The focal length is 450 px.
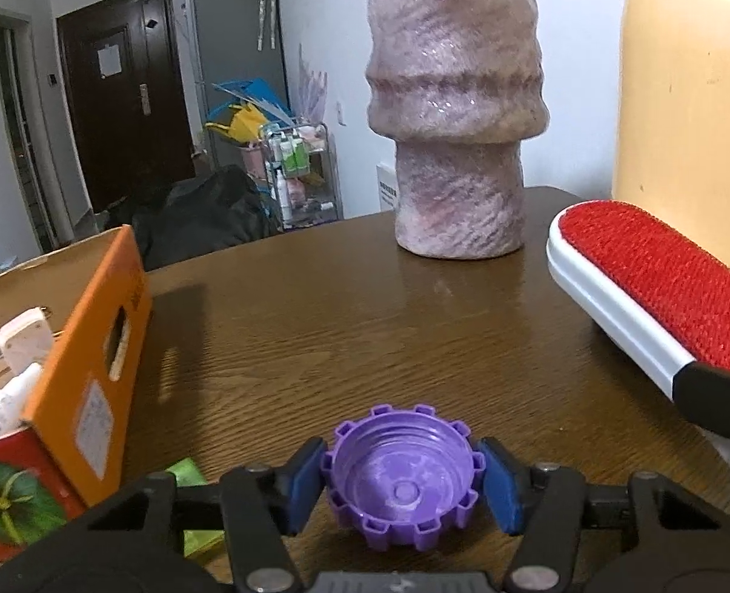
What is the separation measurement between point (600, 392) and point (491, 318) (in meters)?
0.087

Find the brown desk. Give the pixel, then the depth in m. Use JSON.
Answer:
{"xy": [346, 327], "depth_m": 0.280}

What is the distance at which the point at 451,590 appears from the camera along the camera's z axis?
0.053 meters

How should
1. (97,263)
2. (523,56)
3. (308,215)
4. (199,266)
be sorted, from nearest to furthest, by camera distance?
(523,56)
(97,263)
(199,266)
(308,215)

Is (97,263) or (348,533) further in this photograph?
(97,263)

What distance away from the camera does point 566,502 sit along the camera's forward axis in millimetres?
78

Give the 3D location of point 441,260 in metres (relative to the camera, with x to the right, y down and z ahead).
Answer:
(0.058, -0.028, 0.346)

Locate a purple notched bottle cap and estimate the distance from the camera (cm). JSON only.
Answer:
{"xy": [404, 481], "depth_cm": 14.0}

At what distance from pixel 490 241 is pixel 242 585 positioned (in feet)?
1.016

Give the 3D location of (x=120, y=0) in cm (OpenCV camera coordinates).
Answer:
(-236.4, -283.5, 314.1)

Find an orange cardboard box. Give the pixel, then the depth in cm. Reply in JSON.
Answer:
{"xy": [104, 345], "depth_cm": 20.6}

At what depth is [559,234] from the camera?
17.3 centimetres

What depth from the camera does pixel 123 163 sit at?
3.898 m

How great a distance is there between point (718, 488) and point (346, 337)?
0.215 m

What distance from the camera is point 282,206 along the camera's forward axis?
5.969 ft

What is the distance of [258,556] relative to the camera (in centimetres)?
6.4

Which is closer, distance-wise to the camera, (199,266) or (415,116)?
(415,116)

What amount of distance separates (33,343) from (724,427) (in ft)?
1.238

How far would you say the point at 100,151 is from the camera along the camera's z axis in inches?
147.81

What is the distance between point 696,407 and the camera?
10.3 cm
